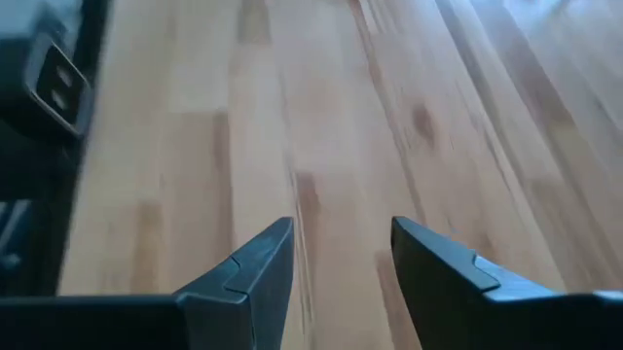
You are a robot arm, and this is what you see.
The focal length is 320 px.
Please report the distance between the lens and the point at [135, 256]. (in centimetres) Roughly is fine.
18
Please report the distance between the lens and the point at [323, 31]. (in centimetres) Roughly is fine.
29
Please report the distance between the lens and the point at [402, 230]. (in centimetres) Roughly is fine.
9
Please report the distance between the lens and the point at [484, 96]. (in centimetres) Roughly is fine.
29
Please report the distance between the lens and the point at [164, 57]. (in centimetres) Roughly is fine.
25
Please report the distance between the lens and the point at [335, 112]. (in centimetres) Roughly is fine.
25
